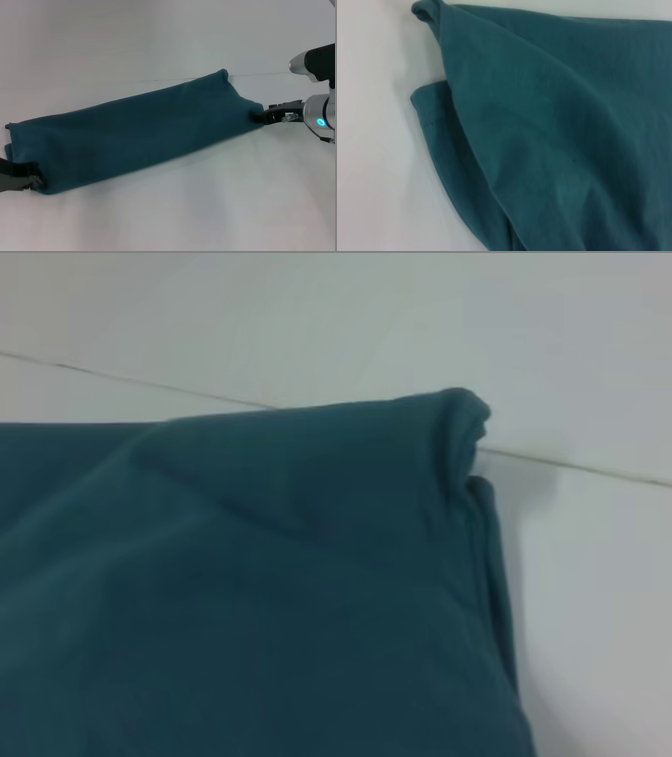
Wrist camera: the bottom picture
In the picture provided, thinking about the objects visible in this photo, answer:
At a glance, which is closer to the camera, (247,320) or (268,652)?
(268,652)

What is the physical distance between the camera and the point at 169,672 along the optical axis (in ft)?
0.87

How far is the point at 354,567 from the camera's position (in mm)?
290

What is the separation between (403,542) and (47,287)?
8.54 inches

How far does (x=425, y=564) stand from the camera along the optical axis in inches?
11.46

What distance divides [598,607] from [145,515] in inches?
5.72

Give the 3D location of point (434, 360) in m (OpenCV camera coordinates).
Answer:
(0.039, -0.057, 0.366)

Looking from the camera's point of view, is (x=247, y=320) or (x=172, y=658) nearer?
(x=172, y=658)

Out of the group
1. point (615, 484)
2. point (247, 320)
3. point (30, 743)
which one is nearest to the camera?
point (30, 743)

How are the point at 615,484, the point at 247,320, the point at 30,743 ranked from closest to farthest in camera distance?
the point at 30,743
the point at 615,484
the point at 247,320

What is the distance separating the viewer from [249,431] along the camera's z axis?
1.077ft

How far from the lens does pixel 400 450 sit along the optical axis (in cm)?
31.8

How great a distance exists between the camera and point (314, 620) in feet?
0.91

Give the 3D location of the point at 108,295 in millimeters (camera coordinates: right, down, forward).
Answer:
(-99, -91, 405)

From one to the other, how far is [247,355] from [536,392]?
0.11m

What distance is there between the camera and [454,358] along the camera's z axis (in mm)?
366

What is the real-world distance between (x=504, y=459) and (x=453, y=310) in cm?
9.2

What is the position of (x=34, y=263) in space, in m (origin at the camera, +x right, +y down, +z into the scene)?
(-0.138, -0.111, 0.427)

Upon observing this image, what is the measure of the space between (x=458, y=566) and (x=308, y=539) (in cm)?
4.8

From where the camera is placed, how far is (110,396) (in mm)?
356

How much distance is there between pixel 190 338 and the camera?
1.250 feet

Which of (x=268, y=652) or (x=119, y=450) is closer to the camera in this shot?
(x=268, y=652)

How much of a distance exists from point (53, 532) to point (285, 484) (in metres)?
0.08
